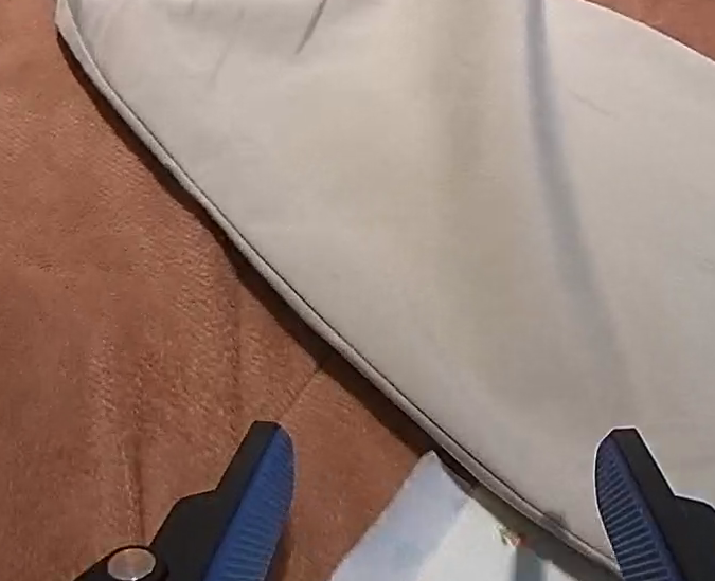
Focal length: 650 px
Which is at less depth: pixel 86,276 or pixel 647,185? Pixel 86,276.
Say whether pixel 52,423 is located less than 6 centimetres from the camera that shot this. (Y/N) N.
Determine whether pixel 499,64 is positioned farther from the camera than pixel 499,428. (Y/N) Y.
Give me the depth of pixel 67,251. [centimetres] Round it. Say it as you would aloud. Seventeen centimetres.
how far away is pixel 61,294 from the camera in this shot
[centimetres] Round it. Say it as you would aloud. Sixteen centimetres.
